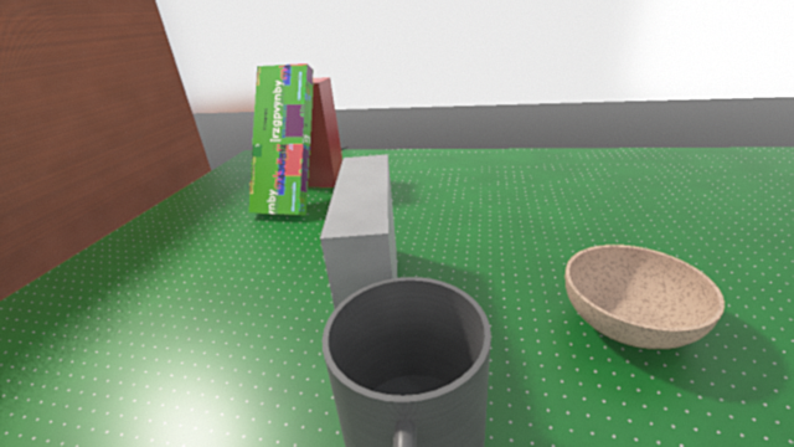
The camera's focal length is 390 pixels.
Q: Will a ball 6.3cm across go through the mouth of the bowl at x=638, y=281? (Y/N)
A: Y
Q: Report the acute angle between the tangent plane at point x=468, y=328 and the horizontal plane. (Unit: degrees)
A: roughly 90°
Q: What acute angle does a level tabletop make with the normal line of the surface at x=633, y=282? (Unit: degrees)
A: roughly 46°
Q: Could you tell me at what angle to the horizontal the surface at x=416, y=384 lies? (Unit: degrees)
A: roughly 0°
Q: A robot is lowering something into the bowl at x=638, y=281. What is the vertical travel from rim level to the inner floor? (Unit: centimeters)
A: roughly 3.8cm
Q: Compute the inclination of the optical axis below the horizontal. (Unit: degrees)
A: roughly 29°
